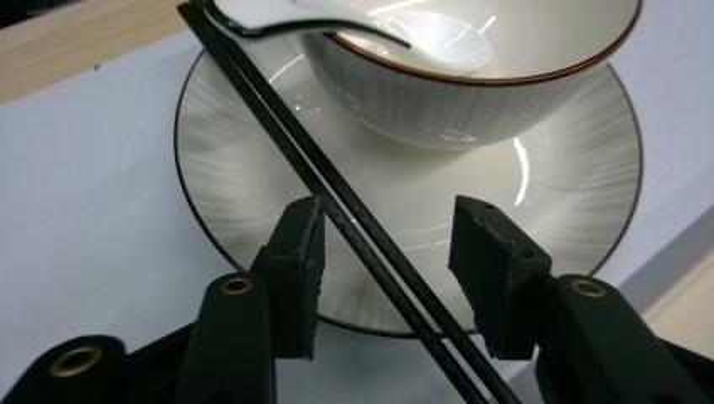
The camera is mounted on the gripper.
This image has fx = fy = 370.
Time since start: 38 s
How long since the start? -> 38 seconds
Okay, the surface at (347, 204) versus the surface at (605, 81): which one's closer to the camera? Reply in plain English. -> Pretty sure it's the surface at (347, 204).
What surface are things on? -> A plain white surface
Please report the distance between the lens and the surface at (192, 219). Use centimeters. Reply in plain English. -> I'd say 15.8 cm.
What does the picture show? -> A robot gripper's two dark jaws are over a pair of black chopsticks lying across a plate, which also holds a bowl with a white spoon in it.
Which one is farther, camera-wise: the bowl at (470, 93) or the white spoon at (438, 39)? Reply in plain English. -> Probably the white spoon.
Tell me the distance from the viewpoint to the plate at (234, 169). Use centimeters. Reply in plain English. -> Looks like 15.3 cm.
